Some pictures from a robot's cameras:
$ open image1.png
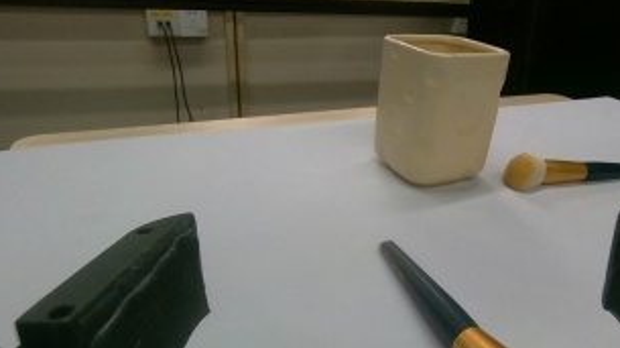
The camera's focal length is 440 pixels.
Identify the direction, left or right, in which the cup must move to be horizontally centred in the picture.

left

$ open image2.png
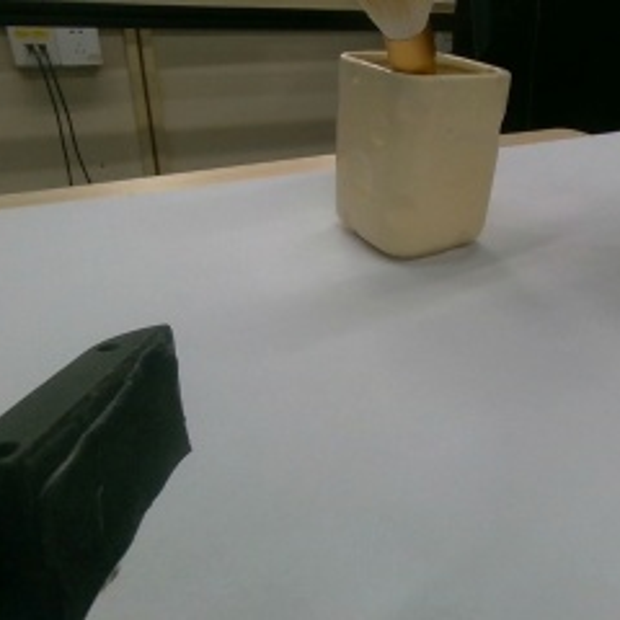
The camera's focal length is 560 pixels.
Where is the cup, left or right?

right

